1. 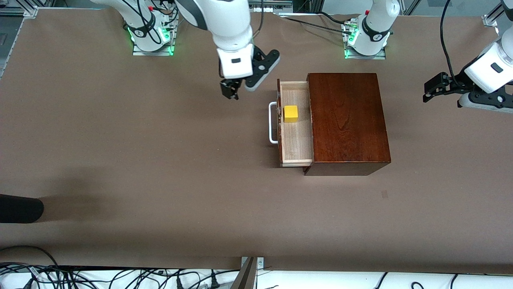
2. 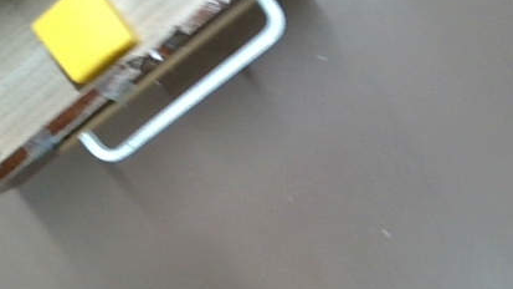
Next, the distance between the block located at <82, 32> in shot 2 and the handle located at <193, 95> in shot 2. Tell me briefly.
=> Estimated: 0.084 metres.
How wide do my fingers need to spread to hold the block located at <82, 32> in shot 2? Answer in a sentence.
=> It's about 0.053 metres across.
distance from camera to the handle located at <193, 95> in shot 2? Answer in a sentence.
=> The handle located at <193, 95> in shot 2 sits about 0.339 metres away.
